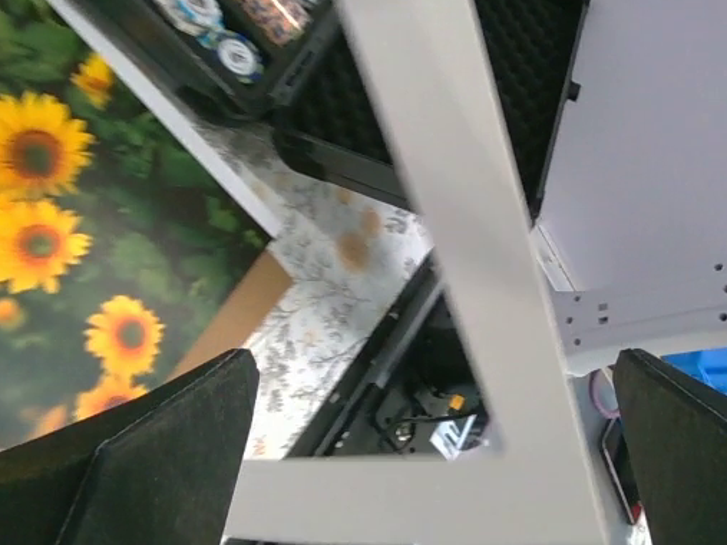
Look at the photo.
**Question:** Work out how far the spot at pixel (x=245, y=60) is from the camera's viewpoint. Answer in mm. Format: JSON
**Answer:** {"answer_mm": 473}

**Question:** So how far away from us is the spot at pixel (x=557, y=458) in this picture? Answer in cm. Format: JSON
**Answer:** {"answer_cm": 18.0}

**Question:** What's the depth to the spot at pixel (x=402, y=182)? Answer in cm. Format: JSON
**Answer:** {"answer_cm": 45.8}

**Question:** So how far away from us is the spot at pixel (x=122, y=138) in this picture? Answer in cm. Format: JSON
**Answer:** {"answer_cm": 44.2}

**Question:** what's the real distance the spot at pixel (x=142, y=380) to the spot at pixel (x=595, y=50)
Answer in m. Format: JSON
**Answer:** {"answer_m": 0.555}

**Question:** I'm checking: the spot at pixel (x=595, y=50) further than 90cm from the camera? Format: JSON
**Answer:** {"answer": false}

